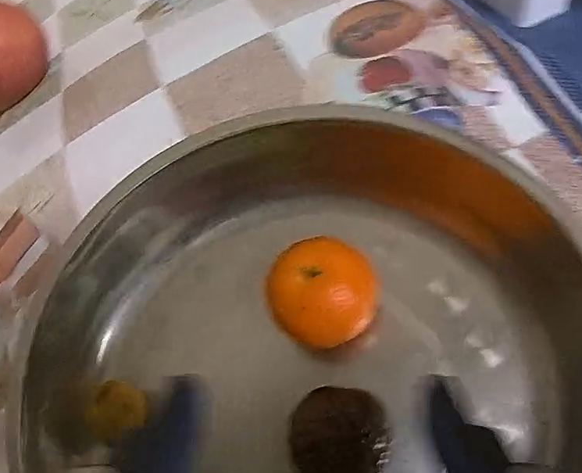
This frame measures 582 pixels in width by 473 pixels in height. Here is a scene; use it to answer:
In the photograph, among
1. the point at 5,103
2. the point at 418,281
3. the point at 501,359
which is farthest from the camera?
the point at 5,103

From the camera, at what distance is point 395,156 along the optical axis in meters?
0.185

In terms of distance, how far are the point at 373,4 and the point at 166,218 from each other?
159 millimetres

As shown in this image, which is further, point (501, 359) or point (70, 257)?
point (70, 257)

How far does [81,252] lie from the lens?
19.1cm

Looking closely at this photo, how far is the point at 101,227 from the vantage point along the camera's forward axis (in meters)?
0.193

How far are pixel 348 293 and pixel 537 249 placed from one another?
0.232ft

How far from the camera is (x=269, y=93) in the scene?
23.2 cm

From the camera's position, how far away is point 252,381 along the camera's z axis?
0.598ft

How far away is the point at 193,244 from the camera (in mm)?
210

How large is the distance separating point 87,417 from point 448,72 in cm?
22.8

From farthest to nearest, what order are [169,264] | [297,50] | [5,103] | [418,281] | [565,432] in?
[5,103] → [297,50] → [169,264] → [418,281] → [565,432]

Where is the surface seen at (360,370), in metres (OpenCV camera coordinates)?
(0.026, 0.050, 0.175)

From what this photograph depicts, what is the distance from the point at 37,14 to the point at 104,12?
88mm

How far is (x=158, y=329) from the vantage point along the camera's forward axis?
0.653ft

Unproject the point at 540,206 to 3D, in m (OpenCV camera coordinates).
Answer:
(0.087, -0.012, 0.152)

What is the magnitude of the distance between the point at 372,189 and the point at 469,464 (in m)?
0.134

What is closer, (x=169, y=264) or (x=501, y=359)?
(x=501, y=359)

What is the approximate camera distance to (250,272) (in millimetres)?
201

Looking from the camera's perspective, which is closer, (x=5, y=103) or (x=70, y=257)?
(x=70, y=257)

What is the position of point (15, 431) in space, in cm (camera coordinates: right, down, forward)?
(-11.3, 7.7, 16.0)

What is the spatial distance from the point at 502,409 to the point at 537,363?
0.070ft

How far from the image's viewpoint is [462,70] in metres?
0.214
